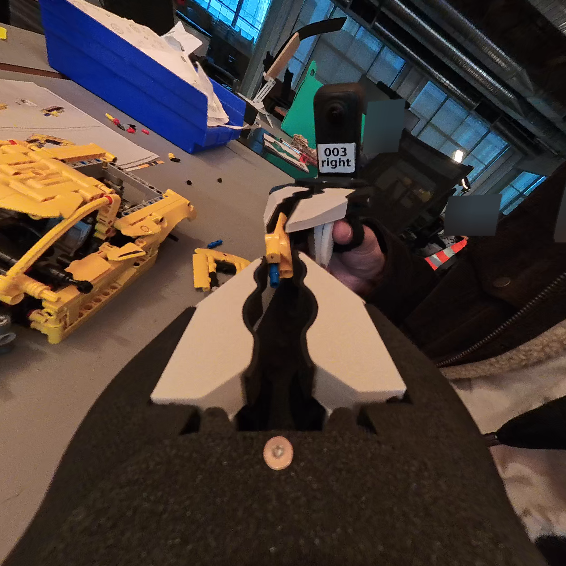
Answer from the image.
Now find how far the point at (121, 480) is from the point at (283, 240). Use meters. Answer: about 0.117 meters
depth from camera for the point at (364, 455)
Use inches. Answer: about 2.0 inches
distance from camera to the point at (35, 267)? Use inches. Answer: about 5.4 inches
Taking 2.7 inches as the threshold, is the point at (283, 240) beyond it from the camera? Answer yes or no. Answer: yes
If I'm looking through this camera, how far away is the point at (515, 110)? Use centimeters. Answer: about 440.8 centimeters
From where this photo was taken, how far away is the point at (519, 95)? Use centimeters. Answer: about 425.9 centimeters
